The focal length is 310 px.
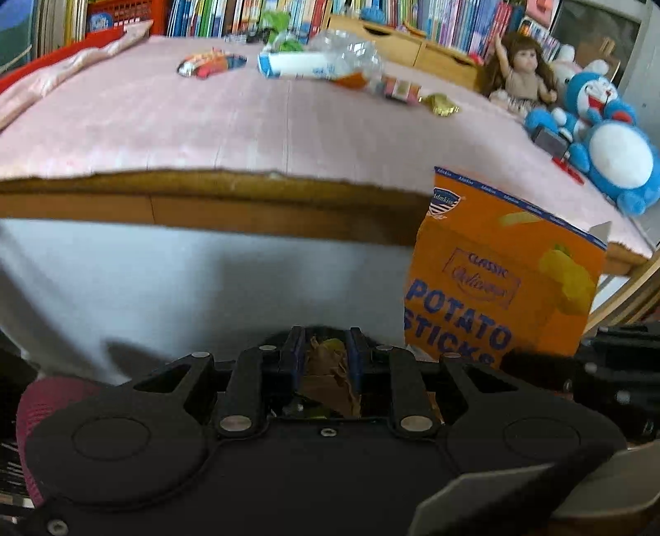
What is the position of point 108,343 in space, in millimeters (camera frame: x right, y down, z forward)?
(-365, 138, 404)

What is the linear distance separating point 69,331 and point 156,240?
338mm

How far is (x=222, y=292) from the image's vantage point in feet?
1.054

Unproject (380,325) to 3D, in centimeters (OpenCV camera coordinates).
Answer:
(7.1, 8.7, 40.2)

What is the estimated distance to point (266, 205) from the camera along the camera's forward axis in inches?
8.40

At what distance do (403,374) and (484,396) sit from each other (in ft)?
0.078

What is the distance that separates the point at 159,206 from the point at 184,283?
122 mm

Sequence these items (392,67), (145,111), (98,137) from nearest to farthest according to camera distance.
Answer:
1. (98,137)
2. (145,111)
3. (392,67)

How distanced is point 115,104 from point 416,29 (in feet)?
2.445

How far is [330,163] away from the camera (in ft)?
0.628

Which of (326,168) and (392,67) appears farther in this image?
(392,67)

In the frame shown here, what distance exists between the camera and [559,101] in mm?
511

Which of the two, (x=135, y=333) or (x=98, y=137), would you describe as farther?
(x=135, y=333)

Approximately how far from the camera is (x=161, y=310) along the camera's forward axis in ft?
1.114

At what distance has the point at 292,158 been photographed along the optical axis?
18.5 cm

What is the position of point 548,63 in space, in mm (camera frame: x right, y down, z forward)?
(602, -537, 541)

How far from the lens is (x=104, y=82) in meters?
0.244

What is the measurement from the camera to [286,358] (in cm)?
9.9

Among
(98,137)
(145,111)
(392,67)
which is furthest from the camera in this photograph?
(392,67)

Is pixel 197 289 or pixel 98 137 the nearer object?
pixel 98 137

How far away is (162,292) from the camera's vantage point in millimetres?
314

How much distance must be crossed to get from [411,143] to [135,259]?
0.286 m

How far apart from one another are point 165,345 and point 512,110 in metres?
0.879
